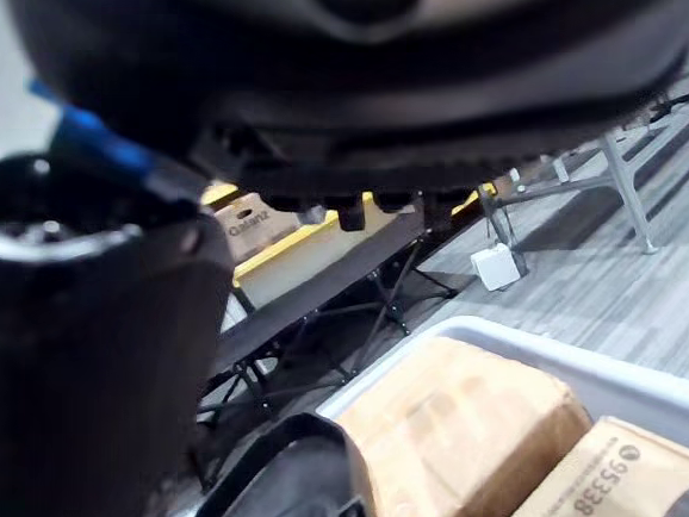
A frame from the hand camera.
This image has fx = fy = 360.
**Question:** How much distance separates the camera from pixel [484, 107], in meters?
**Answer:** 0.049 m

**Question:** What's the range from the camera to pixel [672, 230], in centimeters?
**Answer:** 138.2 cm

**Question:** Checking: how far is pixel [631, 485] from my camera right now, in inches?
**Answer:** 7.8 in

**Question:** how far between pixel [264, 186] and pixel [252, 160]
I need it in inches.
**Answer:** 0.4 in

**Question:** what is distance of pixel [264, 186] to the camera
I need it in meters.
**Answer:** 0.073 m

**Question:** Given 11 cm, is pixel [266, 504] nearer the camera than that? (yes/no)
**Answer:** no

